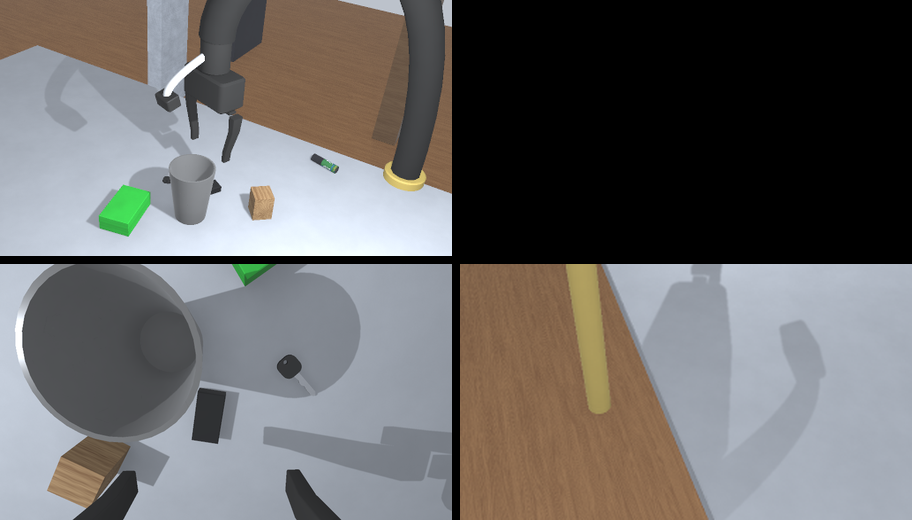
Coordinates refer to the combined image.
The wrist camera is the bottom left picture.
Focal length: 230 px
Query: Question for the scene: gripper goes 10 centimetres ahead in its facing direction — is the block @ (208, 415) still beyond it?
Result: No.
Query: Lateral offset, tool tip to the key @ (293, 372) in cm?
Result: Right by 7.2 centimetres.
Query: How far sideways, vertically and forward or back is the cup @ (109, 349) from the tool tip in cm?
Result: Left by 7.6 centimetres, up by 7.3 centimetres and forward by 5.1 centimetres.
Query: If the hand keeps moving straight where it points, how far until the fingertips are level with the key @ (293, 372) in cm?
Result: 9.4 centimetres.
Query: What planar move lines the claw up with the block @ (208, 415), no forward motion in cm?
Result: Left by 0.8 centimetres and up by 0.9 centimetres.
